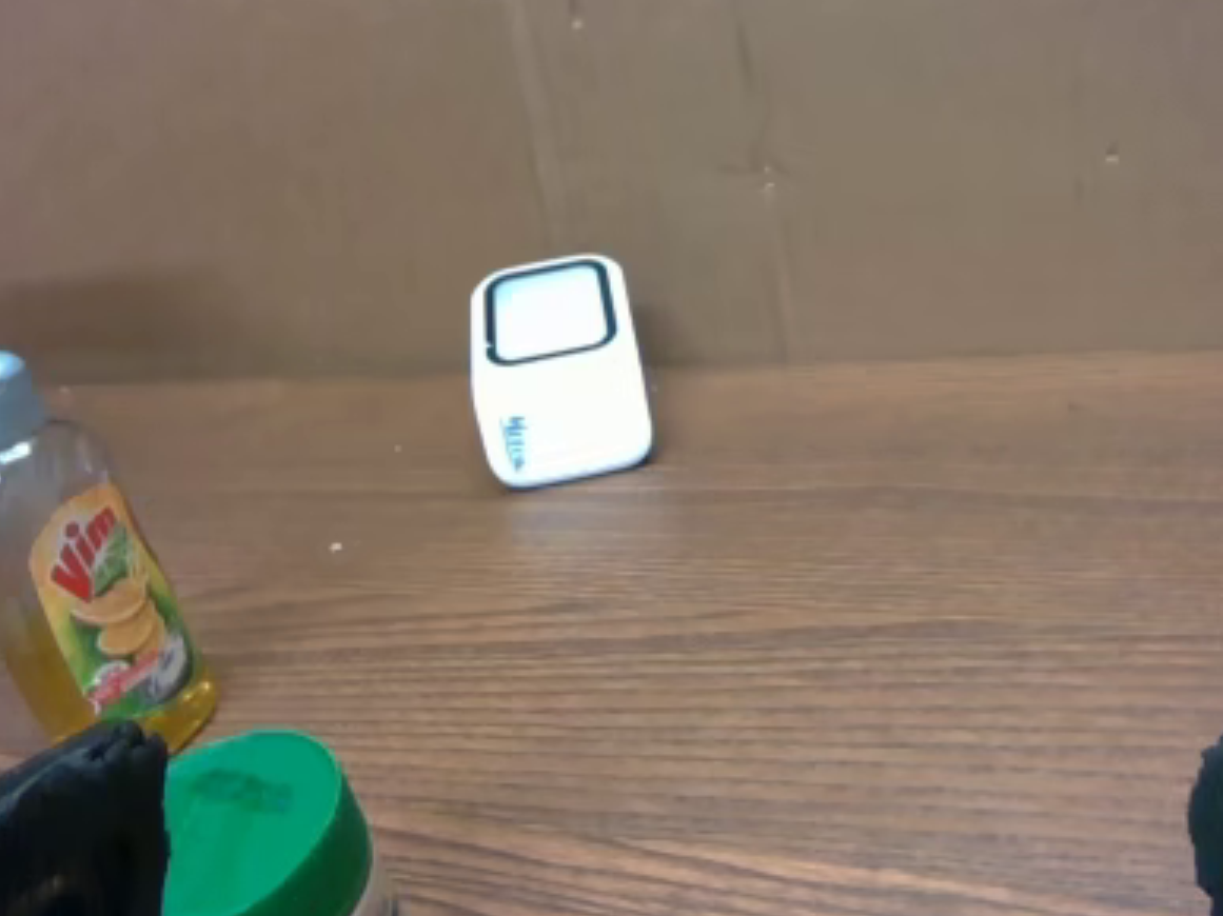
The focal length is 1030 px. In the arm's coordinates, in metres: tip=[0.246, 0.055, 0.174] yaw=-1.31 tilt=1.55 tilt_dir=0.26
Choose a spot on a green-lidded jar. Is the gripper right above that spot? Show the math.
Green-lidded jar: pixel (282, 908)
Going straight down, the gripper lands: below the picture
Gap right in the picture ≈ -0.112 m
Gap up in the picture ≈ 0.084 m
Picture right, in the arm's axes = (cos(yaw), sin(yaw)) = (cos(-1.31), sin(-1.31)) = (0.258, -0.966)
Picture up, in the arm's axes = (-sin(yaw), cos(yaw)) = (0.966, 0.258)
Move = gap right × picture right + gap up × picture up = -0.112 × (0.258, -0.966) + 0.084 × (0.966, 0.258) = (0.052, 0.130) m
Goal = tip + move = (0.246, 0.055) + (0.052, 0.130) = (0.298, 0.185) m
Length of the move = √(0.052² + 0.130²) = 0.140 m
Lined up (within 0.02 m)? 0.140 ≥ 0.02, so no
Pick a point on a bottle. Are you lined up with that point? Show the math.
Bottle: pixel (71, 595)
Going straight down, the gripper lands: below the picture
Gap right in the picture ≈ -0.250 m
Gap up in the picture ≈ 0.229 m
Picture right, in the arm's axes = (cos(yaw), sin(yaw)) = (cos(-1.31), sin(-1.31)) = (0.258, -0.966)
Picture up, in the arm's axes = (-sin(yaw), cos(yaw)) = (0.966, 0.258)
Move = gap right × picture right + gap up × picture up = -0.250 × (0.258, -0.966) + 0.229 × (0.966, 0.258) = (0.157, 0.301) m
Goal = tip + move = (0.246, 0.055) + (0.157, 0.301) = (0.403, 0.356) m
Length of the move = √(0.157² + 0.301²) = 0.339 m
Lined up (within 0.02 m)? 0.339 ≥ 0.02, so no
